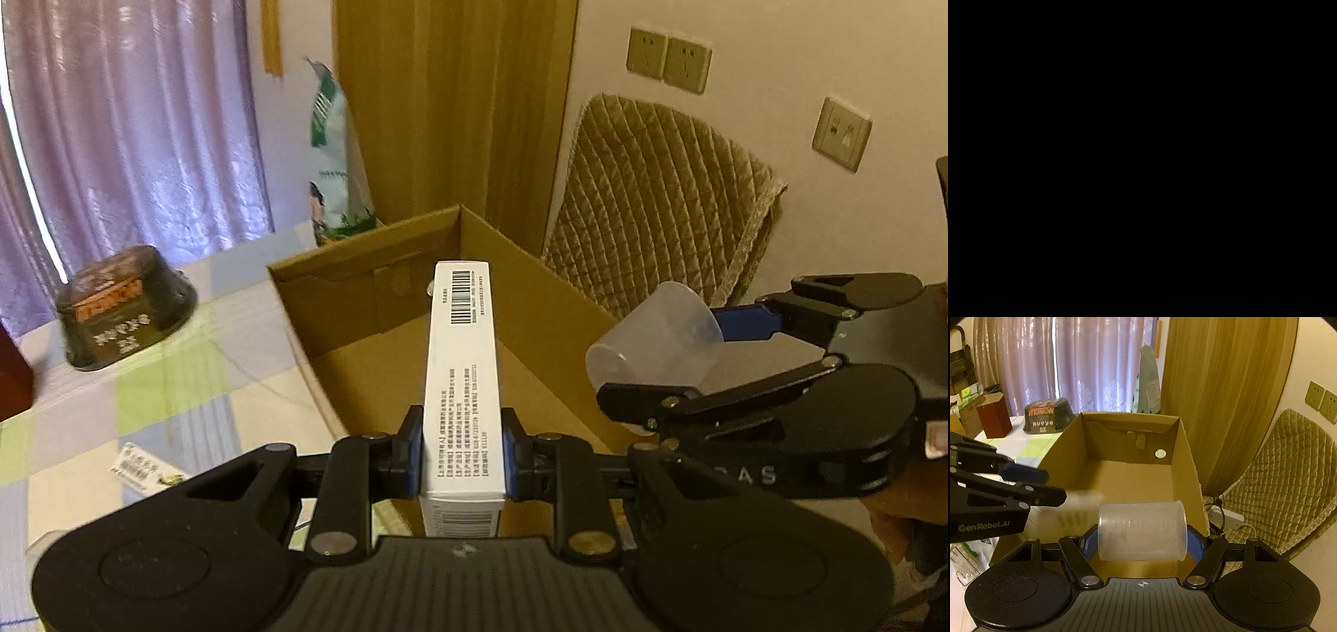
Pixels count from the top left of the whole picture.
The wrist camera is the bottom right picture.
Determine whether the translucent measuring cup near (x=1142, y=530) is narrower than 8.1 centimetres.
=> Yes.
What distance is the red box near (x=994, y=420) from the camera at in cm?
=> 44.4 centimetres.
